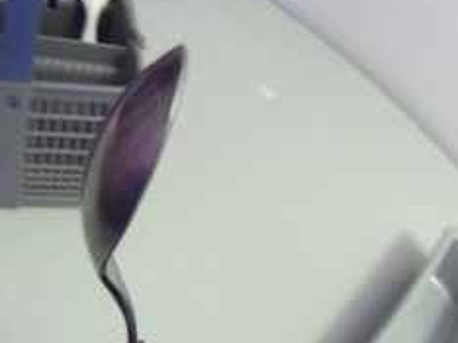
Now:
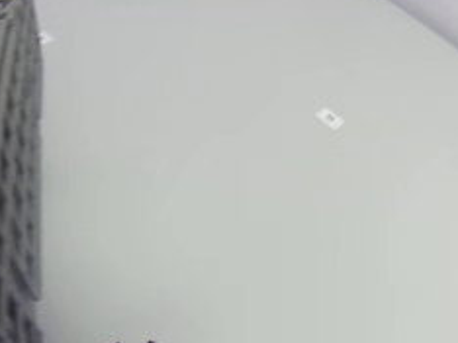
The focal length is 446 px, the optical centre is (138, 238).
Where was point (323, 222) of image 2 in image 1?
[257, 138]
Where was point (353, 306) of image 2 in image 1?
[272, 179]
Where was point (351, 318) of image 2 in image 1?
[271, 183]
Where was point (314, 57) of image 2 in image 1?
[261, 60]
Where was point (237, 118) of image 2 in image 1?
[211, 80]
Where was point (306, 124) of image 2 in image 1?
[251, 92]
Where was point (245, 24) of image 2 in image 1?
[220, 34]
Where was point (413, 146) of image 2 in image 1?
[319, 118]
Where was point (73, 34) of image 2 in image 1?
hidden
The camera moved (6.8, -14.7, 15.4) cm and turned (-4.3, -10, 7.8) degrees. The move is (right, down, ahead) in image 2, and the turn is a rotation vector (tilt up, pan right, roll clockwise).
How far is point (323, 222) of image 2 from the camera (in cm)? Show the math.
Same point in image 1: (257, 138)
Lens distortion: too large to triangulate
Depth by eye ≈ 25.3 cm
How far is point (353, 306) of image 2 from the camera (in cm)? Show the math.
Same point in image 1: (272, 179)
Lens distortion: too large to triangulate
Depth by eye ≈ 22.7 cm
